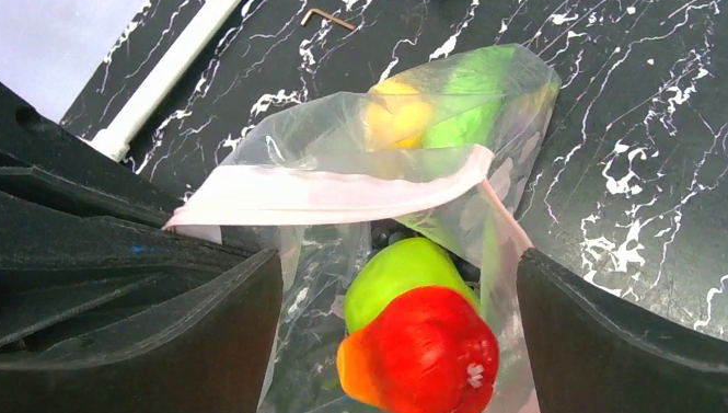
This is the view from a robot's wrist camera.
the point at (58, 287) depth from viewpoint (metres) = 0.137
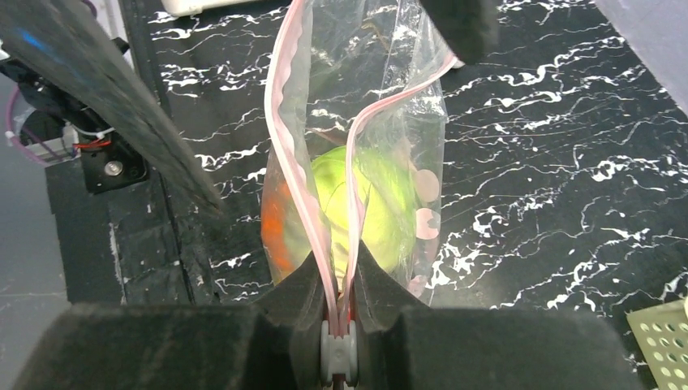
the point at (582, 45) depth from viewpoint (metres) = 0.554
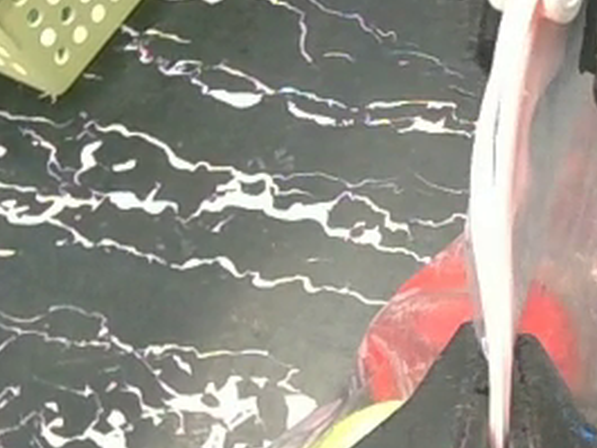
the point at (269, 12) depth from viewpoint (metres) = 0.536
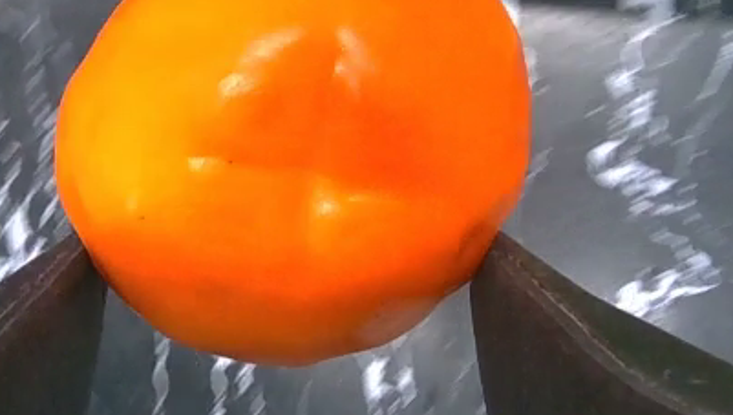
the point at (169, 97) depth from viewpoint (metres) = 0.109
